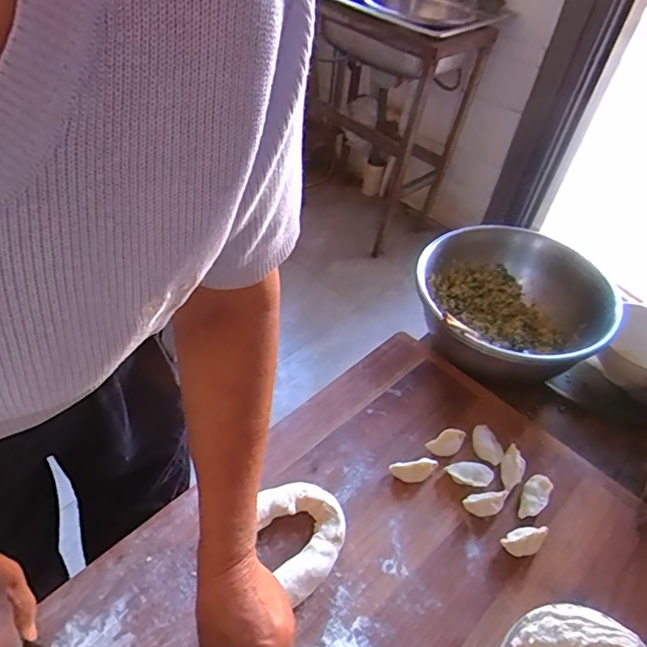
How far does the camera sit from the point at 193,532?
51.8 centimetres

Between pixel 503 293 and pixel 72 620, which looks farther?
pixel 503 293

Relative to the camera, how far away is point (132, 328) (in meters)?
0.252

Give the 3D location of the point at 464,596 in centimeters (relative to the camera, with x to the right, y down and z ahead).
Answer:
(13.8, 26.7, 50.3)

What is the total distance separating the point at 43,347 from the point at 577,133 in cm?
165.4

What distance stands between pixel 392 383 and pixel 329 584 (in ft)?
0.875

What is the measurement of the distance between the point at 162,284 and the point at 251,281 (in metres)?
0.103

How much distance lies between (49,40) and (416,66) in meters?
1.597

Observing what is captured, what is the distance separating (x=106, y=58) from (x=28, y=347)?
0.412ft

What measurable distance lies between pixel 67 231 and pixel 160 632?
40.0 centimetres

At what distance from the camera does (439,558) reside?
20.64 inches

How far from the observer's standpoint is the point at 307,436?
0.613 metres

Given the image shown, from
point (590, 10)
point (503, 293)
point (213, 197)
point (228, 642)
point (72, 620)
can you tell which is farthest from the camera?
point (590, 10)

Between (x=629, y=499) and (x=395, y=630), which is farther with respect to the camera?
(x=629, y=499)

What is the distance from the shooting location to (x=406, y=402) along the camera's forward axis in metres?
0.662

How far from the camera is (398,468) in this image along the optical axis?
0.578m

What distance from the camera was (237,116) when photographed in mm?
215

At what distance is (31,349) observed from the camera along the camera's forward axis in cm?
22.9

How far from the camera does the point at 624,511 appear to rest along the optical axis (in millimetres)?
575

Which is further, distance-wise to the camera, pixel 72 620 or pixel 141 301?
pixel 72 620

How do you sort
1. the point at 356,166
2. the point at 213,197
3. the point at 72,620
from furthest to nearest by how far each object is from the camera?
the point at 356,166 → the point at 72,620 → the point at 213,197

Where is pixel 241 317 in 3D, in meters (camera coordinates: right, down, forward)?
(-0.057, -0.004, 0.360)

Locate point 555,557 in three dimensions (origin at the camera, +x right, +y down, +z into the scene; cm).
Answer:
(24.1, 24.3, 53.4)
